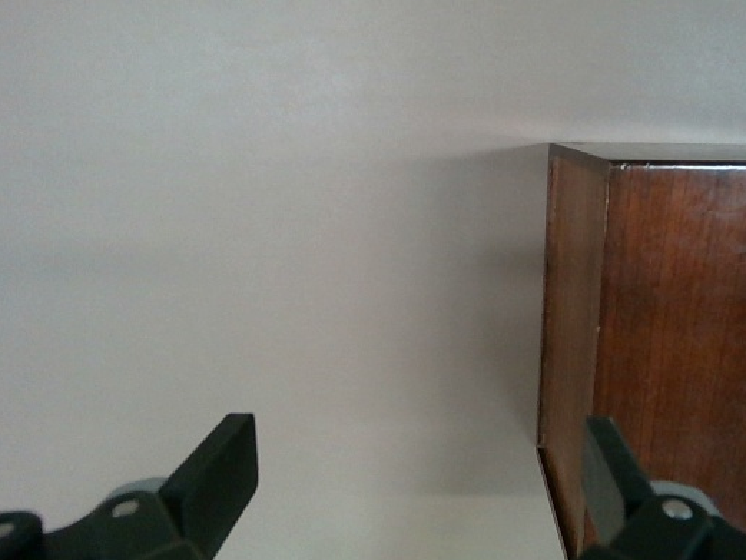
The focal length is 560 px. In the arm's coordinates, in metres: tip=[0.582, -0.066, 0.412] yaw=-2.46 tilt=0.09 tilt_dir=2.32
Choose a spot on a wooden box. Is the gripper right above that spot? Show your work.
Wooden box: pixel (725, 315)
Going straight down, the gripper lands at: (441, 222)
Error right in the image ≈ 0.195 m
Error up in the image ≈ -0.034 m
Image right, in the arm's axes = (cos(yaw), sin(yaw)) = (cos(-2.46), sin(-2.46)) = (-0.777, -0.630)
Image up, in the arm's axes = (-sin(yaw), cos(yaw)) = (0.630, -0.777)
Move = error right × image right + error up × image up = 0.195 × (-0.777, -0.630) + (-0.034) × (0.630, -0.777) = (-0.173, -0.096) m
New position = tip + move = (0.582, -0.066) + (-0.173, -0.096) = (0.409, -0.162) m
Length of the move = √((-0.173)² + (-0.096)²) = 0.198 m
Lined up (within 0.02 m)? 0.198 ≥ 0.02, so no
